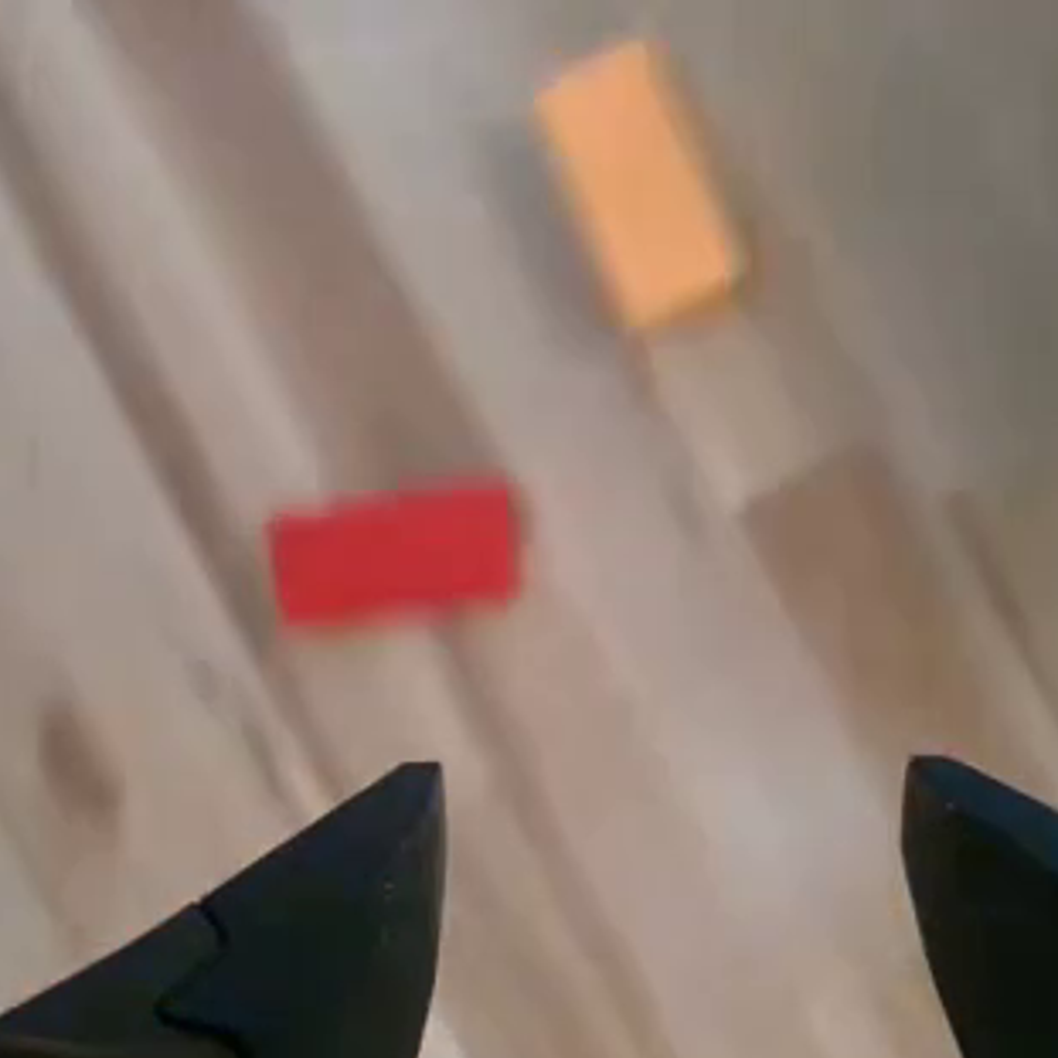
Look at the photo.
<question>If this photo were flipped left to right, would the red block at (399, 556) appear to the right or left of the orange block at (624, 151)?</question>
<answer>right</answer>
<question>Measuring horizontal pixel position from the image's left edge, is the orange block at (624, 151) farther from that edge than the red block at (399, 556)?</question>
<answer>yes</answer>
